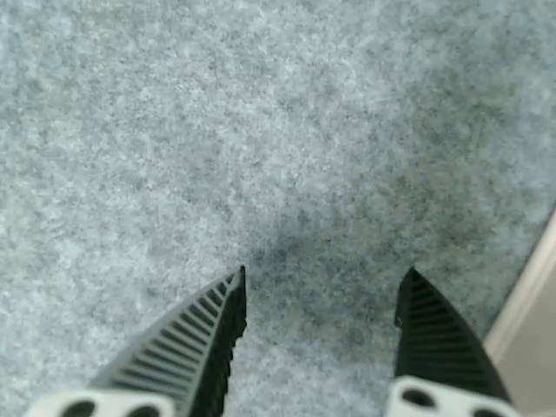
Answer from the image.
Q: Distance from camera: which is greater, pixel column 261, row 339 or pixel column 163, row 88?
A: pixel column 261, row 339
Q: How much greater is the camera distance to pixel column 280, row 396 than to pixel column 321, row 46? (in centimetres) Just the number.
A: 3.5
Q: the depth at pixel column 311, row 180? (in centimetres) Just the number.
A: 13.8
